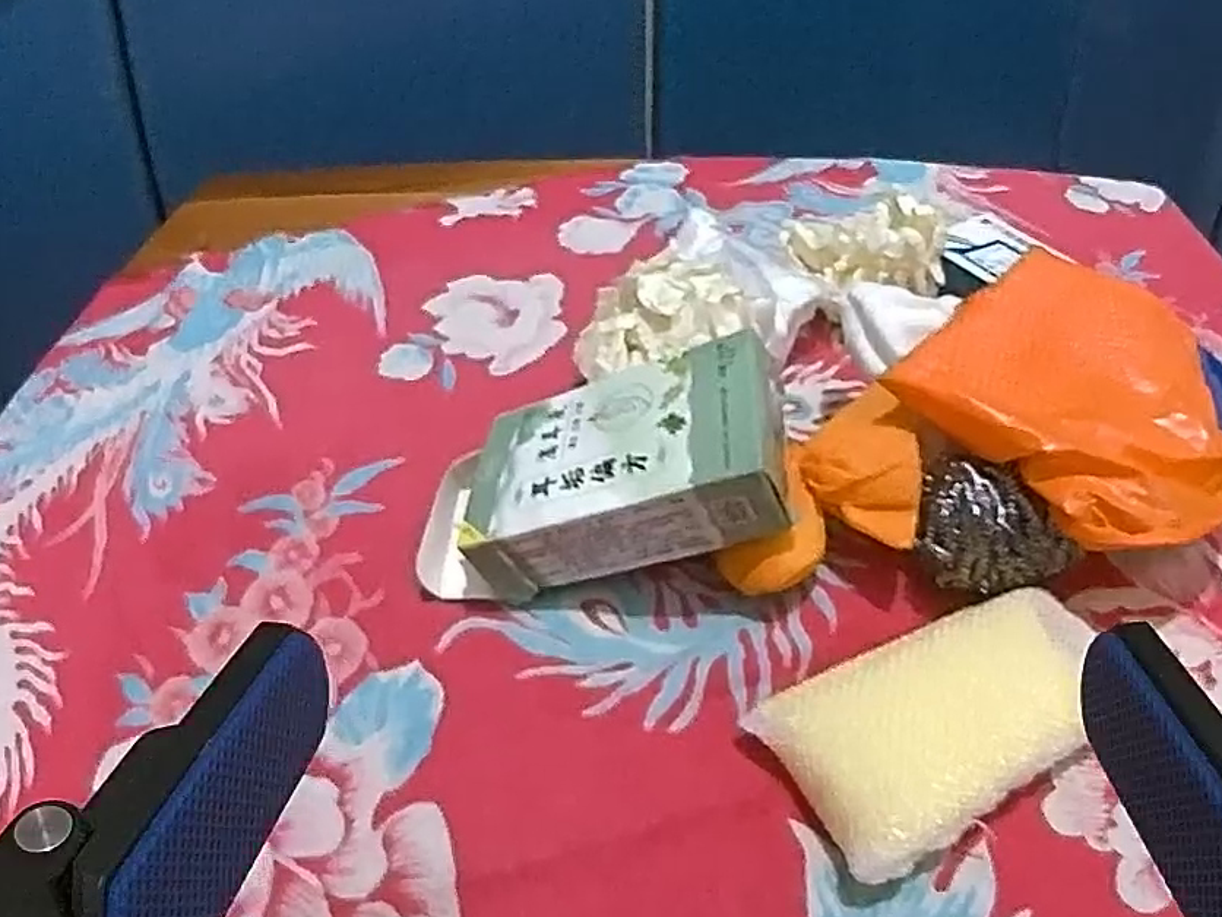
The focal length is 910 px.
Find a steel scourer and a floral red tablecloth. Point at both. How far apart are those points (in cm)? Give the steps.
Steel scourer: at (990, 524), depth ≈ 22.5 cm
Floral red tablecloth: at (266, 582), depth ≈ 24.6 cm
Gap in the image plane ≈ 20.9 cm
Depth gap = 24.6 − 22.5 = 2.1 cm
Distance = √(gap in the image plane² + depth gap²) = √(20.9² + 2.1²) = 21.0 cm
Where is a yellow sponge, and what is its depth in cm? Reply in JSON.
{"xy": [931, 729], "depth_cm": 19.1}
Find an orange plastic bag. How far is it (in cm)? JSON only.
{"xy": [1056, 392], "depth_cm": 23.2}
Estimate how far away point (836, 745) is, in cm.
19.1
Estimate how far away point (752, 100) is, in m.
0.723
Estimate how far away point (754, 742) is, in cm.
21.1
